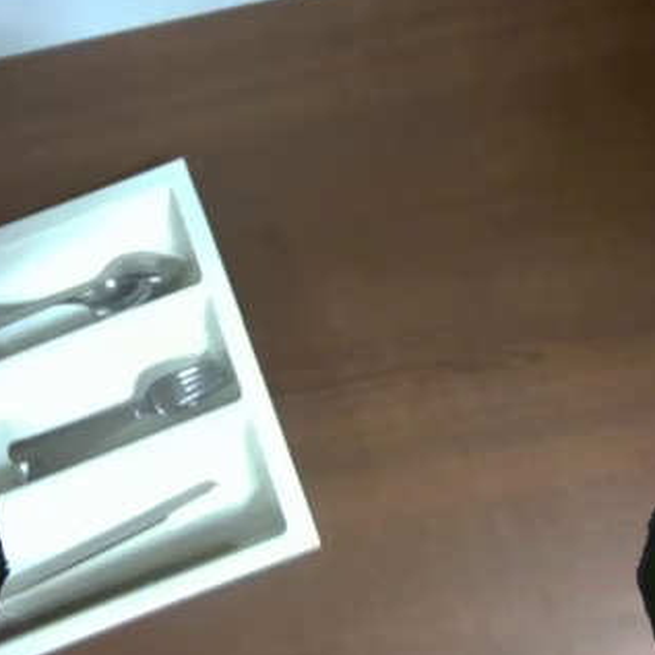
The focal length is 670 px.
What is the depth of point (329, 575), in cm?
49.6
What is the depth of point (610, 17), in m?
0.642
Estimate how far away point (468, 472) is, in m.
0.513
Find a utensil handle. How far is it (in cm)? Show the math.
Position in the image: (42, 453)
Opposite edges: (13, 464), (127, 425)
Size in the image = sqrt((127 - 13)^2 + (464 - 425)^2) = 120 px
Actual size: about 9.6 cm
Depth = focal length * actual size / size in the image = 670 * 9.6 / 120 = 53.6 cm
